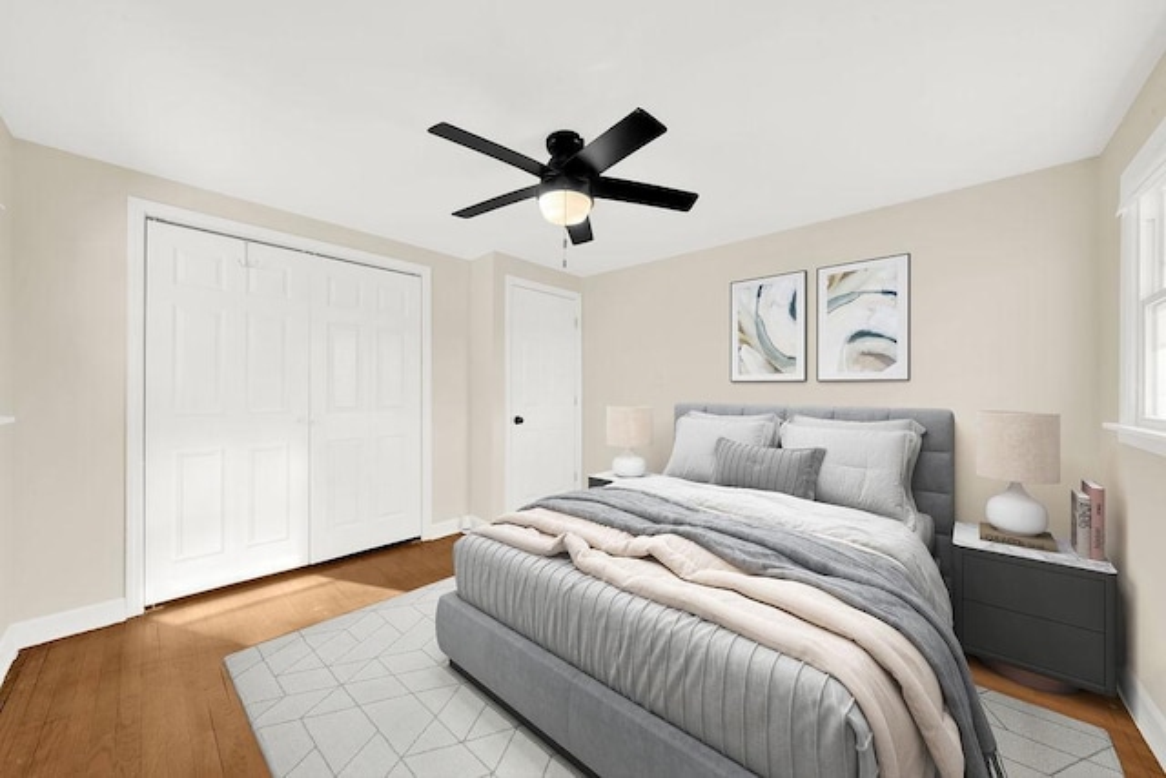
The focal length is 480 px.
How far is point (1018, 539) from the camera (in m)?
2.218
